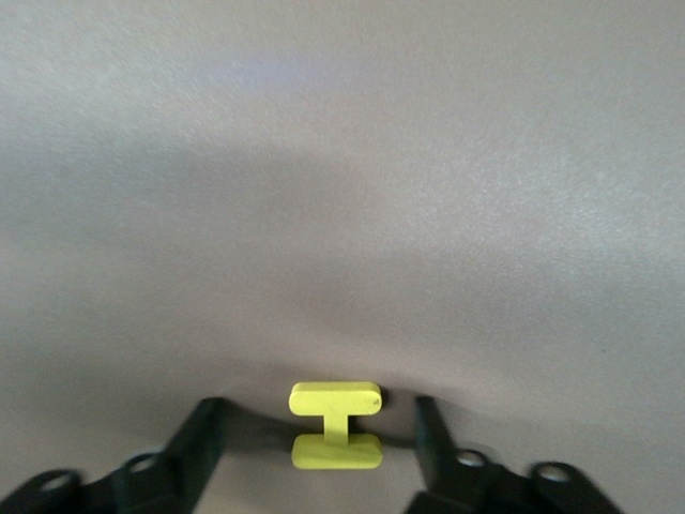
- Distance (the point at x=450, y=97, the point at x=365, y=156) (centimetres): 3.3
- the point at x=0, y=235 depth estimate (centimetres): 13.9
- est. distance the point at x=66, y=390 to the point at x=0, y=235 (centimetres): 5.9
- the point at x=365, y=156 z-depth (centimetres): 13.5
- depth of the point at x=407, y=91 (centimetres): 13.2
- the point at x=334, y=141 to the point at x=512, y=61 straight line (centimetres): 6.2
- the point at x=334, y=141 distance from lens (centimetres): 13.4
